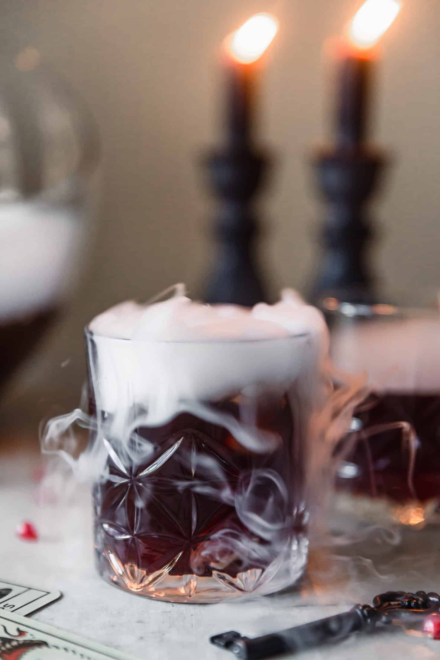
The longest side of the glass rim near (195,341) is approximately 8 centimeters.
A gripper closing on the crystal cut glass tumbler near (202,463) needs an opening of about 8 centimeters.
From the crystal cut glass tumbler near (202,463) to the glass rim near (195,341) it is 5 centimeters.
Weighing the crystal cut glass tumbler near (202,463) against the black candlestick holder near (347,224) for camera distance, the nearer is the crystal cut glass tumbler.
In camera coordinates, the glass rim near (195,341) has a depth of 39 centimeters.
